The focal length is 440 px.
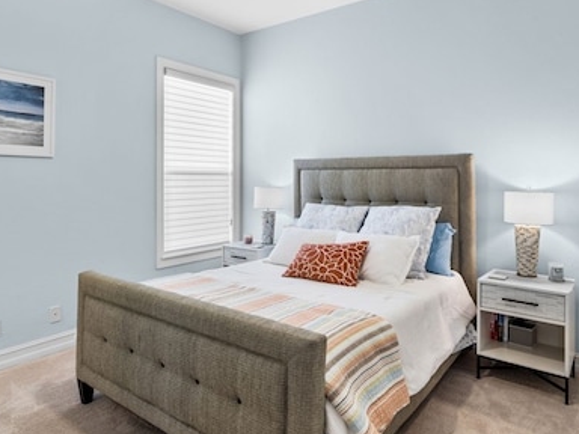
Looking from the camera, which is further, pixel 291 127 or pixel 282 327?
pixel 291 127

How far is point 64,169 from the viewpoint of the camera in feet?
10.7

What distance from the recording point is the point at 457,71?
324cm

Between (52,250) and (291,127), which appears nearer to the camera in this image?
(52,250)

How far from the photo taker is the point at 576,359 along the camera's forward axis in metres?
2.87

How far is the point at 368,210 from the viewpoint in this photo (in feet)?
11.2

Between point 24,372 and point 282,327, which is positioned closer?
point 282,327

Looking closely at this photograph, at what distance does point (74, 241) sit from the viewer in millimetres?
3351

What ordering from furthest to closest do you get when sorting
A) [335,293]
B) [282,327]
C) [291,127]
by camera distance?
1. [291,127]
2. [335,293]
3. [282,327]

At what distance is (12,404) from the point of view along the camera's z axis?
2.54m

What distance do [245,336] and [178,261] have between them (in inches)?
101

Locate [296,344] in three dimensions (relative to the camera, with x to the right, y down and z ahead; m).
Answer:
(0.02, 0.44, 1.53)

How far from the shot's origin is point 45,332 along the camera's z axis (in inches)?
128

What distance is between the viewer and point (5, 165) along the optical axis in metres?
2.94

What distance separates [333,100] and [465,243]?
5.63ft

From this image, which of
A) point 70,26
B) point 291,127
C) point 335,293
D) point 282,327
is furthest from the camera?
point 291,127

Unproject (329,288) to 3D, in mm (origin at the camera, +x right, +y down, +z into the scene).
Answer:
(241, 423, 2632)

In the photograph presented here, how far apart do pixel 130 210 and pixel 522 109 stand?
3121 millimetres

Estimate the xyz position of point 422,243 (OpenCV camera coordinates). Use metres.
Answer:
(0.91, 0.18, 2.97)

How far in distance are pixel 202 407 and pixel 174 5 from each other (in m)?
3.39

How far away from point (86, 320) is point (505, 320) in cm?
262

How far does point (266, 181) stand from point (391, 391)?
2.93m

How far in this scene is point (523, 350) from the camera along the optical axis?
2841 mm
